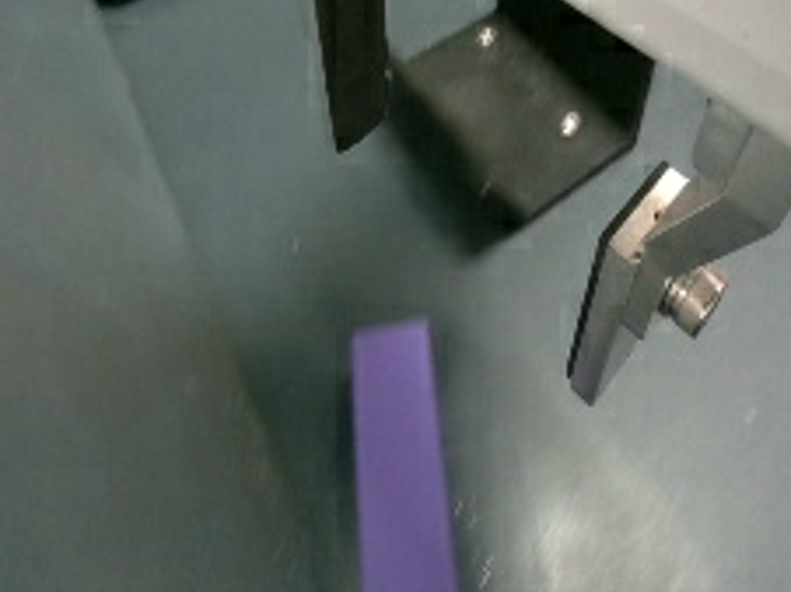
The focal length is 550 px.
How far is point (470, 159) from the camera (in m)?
0.296
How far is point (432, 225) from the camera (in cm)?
28.2
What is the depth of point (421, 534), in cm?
19.1
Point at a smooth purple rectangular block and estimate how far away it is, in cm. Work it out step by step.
Pixel: (407, 572)
Edge pixels: (358, 502), (445, 498)
Size in the image = sqrt((445 - 358)^2 + (502 - 498)^2) = 87 px
True size ≈ 3.1 cm
Depth = focal length * true size / size in the image = 550 * 3.1 / 87 = 19.6 cm
